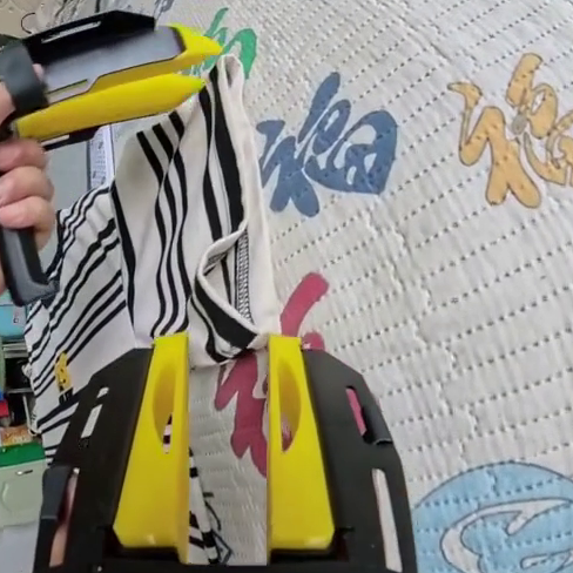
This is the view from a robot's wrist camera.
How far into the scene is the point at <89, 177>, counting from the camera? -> approximately 376 mm
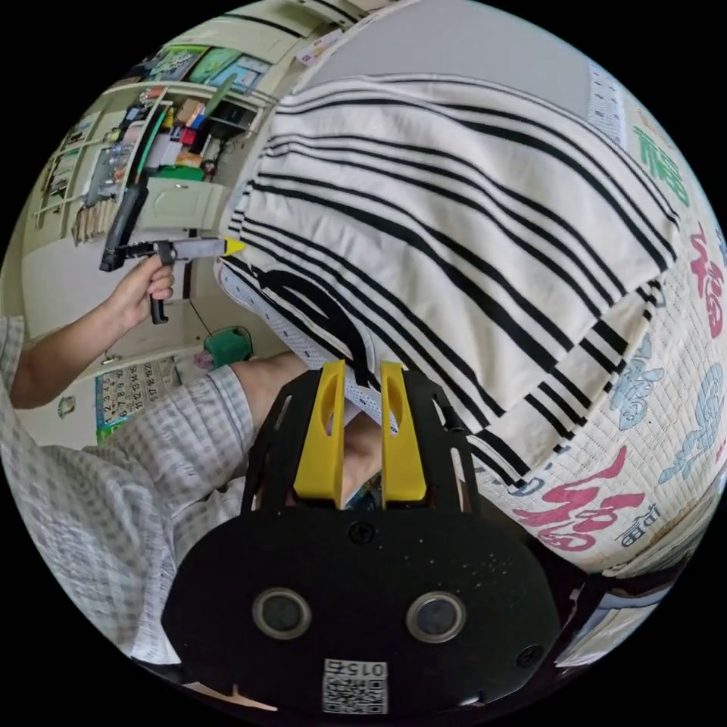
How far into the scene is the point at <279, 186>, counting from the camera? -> approximately 247 mm
